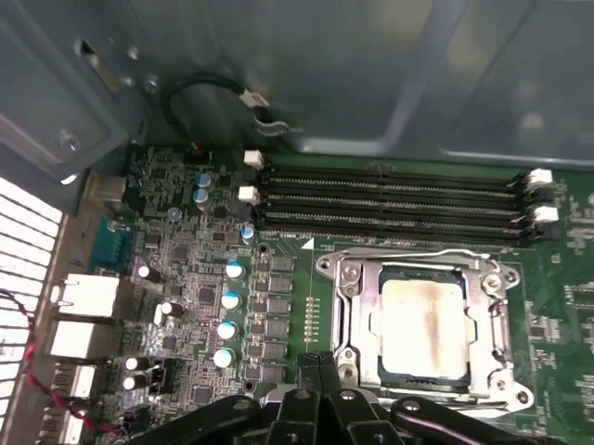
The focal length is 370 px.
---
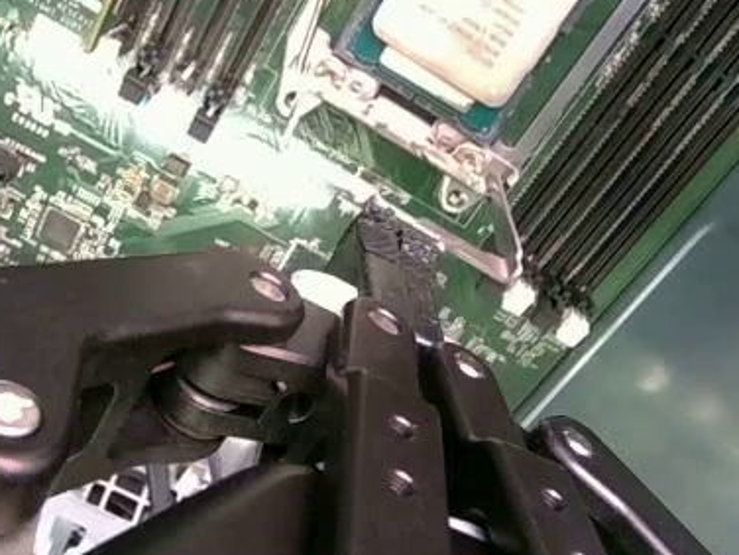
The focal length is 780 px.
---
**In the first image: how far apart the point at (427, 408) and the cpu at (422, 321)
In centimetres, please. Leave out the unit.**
7.0

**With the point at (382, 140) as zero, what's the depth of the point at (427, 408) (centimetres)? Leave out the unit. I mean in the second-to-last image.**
-9.2

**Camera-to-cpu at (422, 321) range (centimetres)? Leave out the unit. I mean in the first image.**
17.1

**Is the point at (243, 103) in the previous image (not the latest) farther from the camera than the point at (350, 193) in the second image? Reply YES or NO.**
NO

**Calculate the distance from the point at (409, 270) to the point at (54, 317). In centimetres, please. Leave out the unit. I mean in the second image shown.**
8.5

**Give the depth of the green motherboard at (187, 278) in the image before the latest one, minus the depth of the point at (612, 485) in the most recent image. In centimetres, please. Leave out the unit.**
7.3

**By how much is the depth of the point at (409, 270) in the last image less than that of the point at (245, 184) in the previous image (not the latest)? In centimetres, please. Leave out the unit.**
3.3

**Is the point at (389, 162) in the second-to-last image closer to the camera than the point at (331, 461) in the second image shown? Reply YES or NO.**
NO

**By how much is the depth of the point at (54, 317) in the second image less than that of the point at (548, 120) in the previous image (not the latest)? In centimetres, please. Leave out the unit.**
8.5

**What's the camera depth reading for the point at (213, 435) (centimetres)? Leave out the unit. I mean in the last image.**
10.9

